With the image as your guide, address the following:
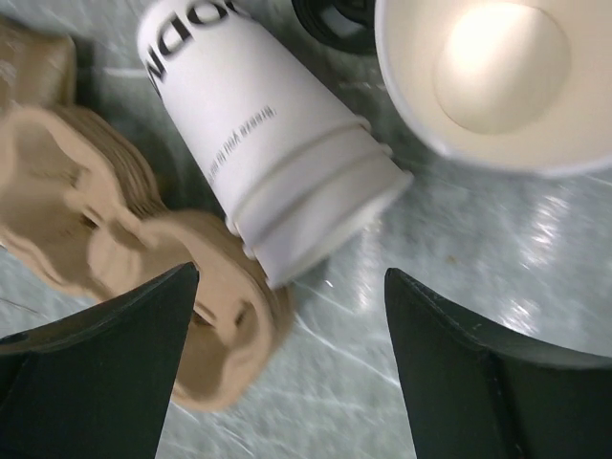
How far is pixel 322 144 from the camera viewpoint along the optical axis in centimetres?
15.3

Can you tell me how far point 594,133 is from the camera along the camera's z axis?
0.102 metres

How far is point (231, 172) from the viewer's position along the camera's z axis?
0.539 feet

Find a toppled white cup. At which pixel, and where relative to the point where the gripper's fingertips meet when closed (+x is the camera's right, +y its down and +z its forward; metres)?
(269,163), offset (-0.009, -0.046, 0.006)

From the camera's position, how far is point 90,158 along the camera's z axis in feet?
0.682

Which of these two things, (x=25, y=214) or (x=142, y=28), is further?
(x=25, y=214)

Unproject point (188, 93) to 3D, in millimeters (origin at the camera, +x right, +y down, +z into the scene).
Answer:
(-54, -65, 174)

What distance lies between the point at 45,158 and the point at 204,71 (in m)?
0.145

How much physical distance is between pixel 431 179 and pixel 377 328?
0.335ft

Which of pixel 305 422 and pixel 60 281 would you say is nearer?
pixel 60 281

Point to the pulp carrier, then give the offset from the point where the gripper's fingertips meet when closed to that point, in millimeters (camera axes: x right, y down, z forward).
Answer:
(77, 211), offset (-161, -32, 124)

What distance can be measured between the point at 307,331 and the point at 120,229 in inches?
5.46

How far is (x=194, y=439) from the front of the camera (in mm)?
328

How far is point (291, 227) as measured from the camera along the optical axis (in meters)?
0.153

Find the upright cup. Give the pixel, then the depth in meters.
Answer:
(497, 77), 0.192 meters

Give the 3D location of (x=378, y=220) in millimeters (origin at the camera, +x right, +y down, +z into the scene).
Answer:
(45, -7, 230)

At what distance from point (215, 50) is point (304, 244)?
0.099 meters

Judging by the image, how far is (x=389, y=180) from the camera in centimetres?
15.6

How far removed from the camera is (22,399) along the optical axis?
59mm

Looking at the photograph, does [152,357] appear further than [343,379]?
No
